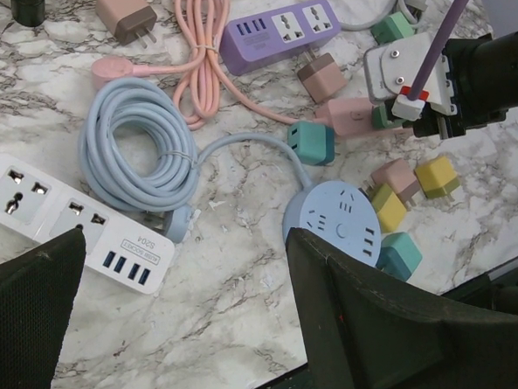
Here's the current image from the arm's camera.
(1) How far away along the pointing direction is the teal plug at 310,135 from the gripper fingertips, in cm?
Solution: 22.2 cm or so.
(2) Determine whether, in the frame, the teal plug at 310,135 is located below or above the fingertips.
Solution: The teal plug at 310,135 appears above the fingertips in the frame.
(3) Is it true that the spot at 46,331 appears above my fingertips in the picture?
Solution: No.
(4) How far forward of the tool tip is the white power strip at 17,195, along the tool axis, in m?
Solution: Estimated 0.094 m.
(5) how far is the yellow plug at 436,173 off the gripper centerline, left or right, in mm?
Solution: I'd say 303 mm right.
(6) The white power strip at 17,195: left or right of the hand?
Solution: The white power strip at 17,195? left.
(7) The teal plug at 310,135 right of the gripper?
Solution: Yes
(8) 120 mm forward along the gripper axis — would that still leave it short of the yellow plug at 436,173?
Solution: Yes
